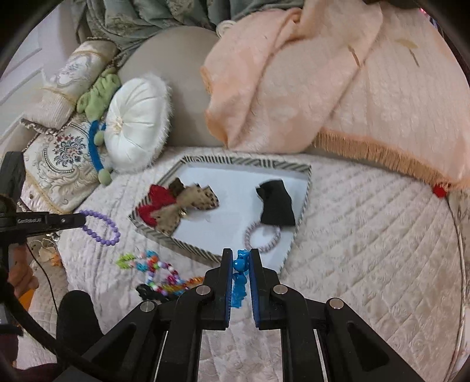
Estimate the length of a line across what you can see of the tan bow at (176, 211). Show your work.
True span ≈ 12.9 cm
Edge pixels: (156, 224), (212, 190)
Apparent span = √((212 - 156)² + (224 - 190)²) = 66 px
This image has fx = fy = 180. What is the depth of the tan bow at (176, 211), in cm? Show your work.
Distance from the camera = focal length · true span / apparent span = 180 · 12.9 / 66 = 35.2 cm
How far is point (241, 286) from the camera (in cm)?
12.0
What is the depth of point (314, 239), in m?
0.258
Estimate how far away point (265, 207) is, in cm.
27.7
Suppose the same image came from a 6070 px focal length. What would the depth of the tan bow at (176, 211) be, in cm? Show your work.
Distance from the camera = focal length · true span / apparent span = 6070 · 12.9 / 66 = 1186.4 cm
